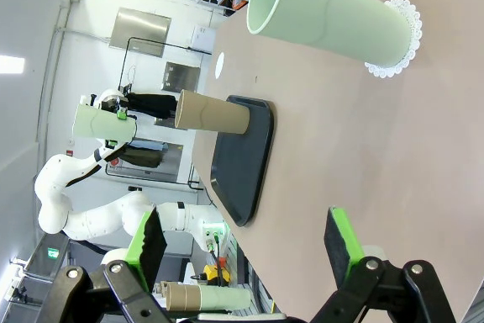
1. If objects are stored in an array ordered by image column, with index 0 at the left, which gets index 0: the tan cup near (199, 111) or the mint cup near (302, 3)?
the tan cup
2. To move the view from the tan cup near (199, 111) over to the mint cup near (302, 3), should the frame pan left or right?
right
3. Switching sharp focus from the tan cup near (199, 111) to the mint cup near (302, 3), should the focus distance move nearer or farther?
nearer
